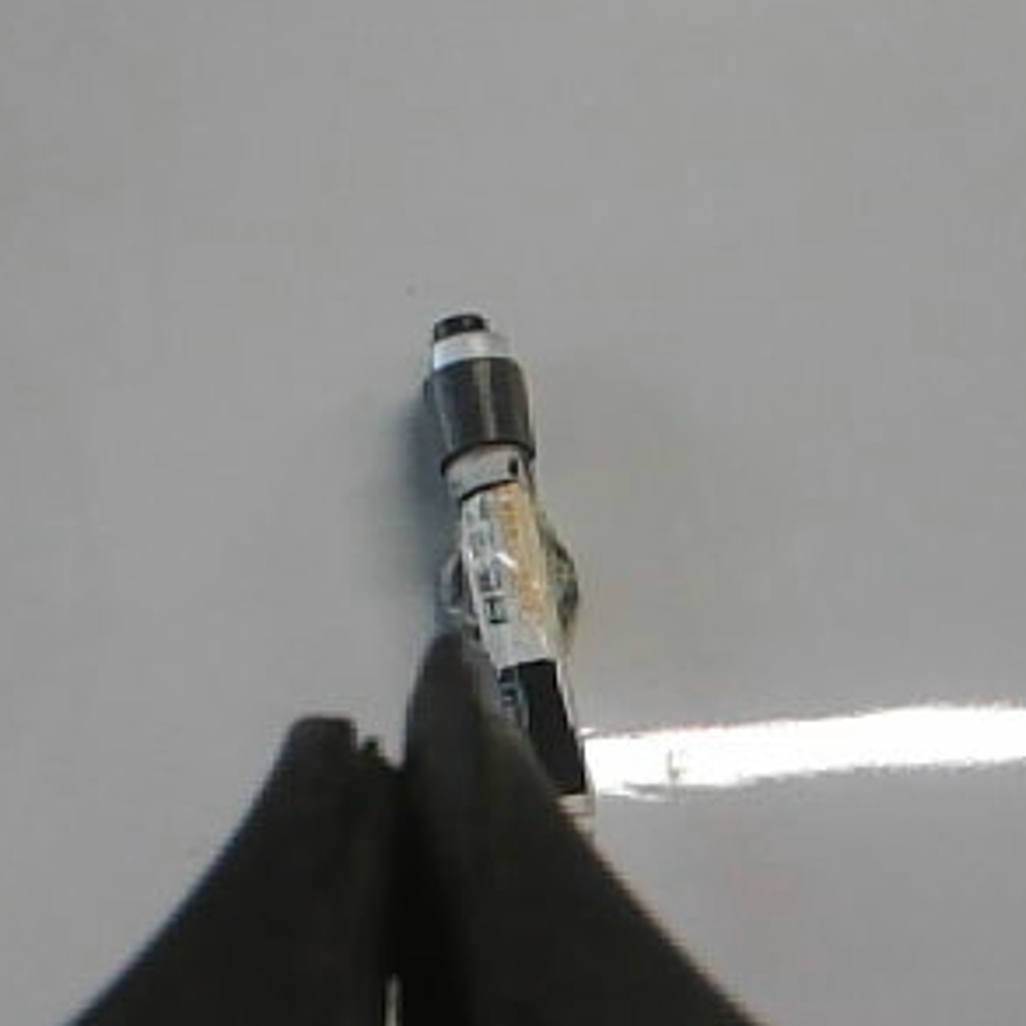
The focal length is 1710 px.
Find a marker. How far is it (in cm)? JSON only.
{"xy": [513, 579], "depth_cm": 36.4}
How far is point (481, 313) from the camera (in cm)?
40.5
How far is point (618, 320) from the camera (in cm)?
40.5
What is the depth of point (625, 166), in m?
0.415
